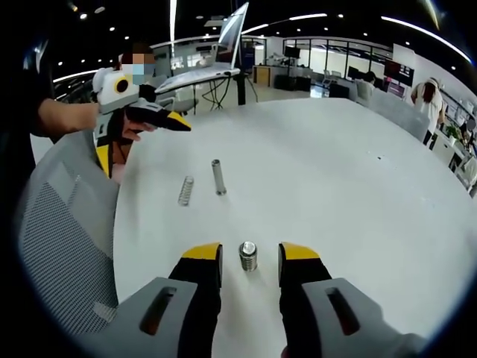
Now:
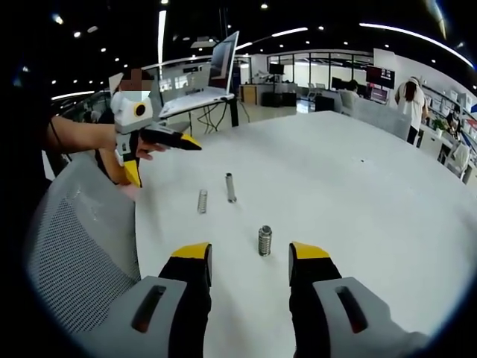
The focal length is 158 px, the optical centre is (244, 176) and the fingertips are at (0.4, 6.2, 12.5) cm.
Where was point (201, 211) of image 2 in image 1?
[182, 203]
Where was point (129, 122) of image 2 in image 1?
[109, 100]
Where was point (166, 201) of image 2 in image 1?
[148, 186]
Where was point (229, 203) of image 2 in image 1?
[216, 196]
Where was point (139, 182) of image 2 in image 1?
[107, 169]
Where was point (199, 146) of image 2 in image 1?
[188, 127]
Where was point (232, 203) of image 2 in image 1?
[220, 195]
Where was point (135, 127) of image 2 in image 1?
[117, 105]
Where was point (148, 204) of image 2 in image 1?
[130, 188]
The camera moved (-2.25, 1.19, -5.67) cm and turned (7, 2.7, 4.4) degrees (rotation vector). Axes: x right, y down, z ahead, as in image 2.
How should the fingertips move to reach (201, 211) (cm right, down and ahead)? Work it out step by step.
In image 1: (182, 203)
Lens distortion: small
Without the rotation = (182, 203) rotated by (-7, -2.7, -4.4) degrees = (174, 229)
Disparity in x = 174 - 201 = -27 px
Pixels from centre = 174 - 244 = -70 px
Depth = (focal length * move right - pixels from centre * move ahead) / disparity = (158 * (-2.25) - (-70) * (-5.67)) / (-27) = (-355.5 - 396.9) / (-27) = -752.4 / (-27) = 27.9 cm
Right of the camera ~ -8.0 cm
Down from the camera ~ 6.5 cm
Offset = (right, down, depth) - fingertips = (-8.0, 6.5, 27.9) - (0.4, 6.2, 12.5) = (-8.4, 0.3, 15.4) cm
Is that point where the fingertips would close? no
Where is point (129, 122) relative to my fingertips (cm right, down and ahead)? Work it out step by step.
In image 1: (109, 100)
Lens distortion: too large to triangulate
Depth by eye ~ 19.9 cm
Right of the camera ~ -19.1 cm
Down from the camera ~ -8.9 cm
Offset = (right, down, depth) - fingertips = (-19.1, -8.9, 19.9) - (0.4, 6.2, 12.5) = (-19.5, -15.1, 7.4) cm
Is that point where the fingertips would close? no
